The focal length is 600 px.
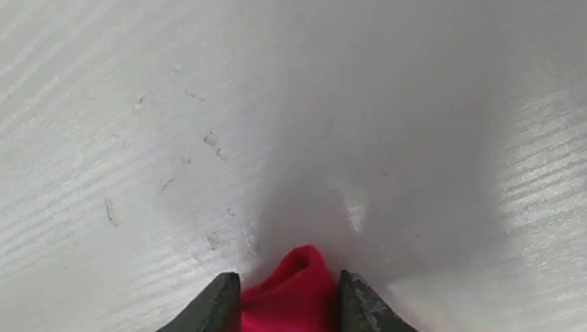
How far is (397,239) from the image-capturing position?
13.8 cm

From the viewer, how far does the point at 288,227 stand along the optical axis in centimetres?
14.5

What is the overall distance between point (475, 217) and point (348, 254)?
0.106 ft

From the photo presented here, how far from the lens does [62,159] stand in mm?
153

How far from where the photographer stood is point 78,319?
0.178m

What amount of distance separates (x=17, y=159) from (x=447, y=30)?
0.380 feet

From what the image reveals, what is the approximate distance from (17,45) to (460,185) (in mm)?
110

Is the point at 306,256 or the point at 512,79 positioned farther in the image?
the point at 306,256

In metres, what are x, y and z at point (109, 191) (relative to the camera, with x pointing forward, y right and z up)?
(0.154, -0.050, -0.007)

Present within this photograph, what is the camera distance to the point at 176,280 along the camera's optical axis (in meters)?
0.161

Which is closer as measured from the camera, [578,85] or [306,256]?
[578,85]

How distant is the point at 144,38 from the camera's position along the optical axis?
13.3 centimetres

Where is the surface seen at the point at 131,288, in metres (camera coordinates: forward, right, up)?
(0.167, -0.048, -0.036)

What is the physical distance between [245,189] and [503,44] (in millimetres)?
67

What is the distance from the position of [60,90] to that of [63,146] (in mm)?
16

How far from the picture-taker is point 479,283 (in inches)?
5.43

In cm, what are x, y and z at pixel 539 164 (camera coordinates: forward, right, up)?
(12.2, 5.2, 0.0)

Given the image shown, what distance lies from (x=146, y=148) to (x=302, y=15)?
5.2 cm

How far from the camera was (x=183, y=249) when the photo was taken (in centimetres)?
15.5

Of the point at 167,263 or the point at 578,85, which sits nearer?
the point at 578,85

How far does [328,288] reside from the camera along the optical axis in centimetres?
14.5
